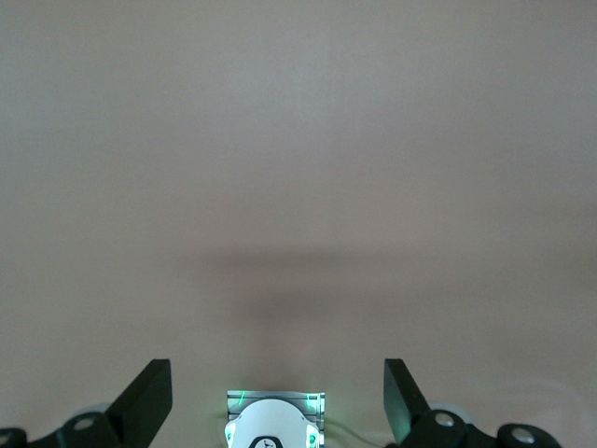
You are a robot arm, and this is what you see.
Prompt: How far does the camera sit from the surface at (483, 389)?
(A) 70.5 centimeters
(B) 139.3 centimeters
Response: (A) 70.5 centimeters

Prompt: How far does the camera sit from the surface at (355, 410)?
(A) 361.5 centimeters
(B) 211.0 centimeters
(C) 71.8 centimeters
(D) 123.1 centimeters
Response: (C) 71.8 centimeters

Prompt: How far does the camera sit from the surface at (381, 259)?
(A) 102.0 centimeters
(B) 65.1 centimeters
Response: (B) 65.1 centimeters

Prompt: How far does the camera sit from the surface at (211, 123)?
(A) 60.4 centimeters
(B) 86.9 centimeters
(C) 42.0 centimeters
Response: (A) 60.4 centimeters

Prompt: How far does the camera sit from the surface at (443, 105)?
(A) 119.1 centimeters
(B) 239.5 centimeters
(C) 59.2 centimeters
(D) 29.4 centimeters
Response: (C) 59.2 centimeters

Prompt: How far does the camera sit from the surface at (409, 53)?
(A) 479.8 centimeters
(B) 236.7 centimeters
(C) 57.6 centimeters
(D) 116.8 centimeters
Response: (C) 57.6 centimeters

